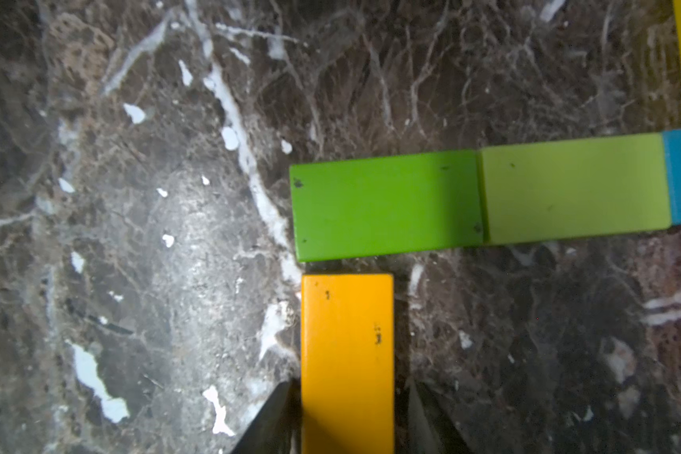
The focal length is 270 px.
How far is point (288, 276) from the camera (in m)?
0.098
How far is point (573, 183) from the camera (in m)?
0.086
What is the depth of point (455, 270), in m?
0.100
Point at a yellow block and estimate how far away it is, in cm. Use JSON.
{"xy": [348, 341], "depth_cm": 8.4}
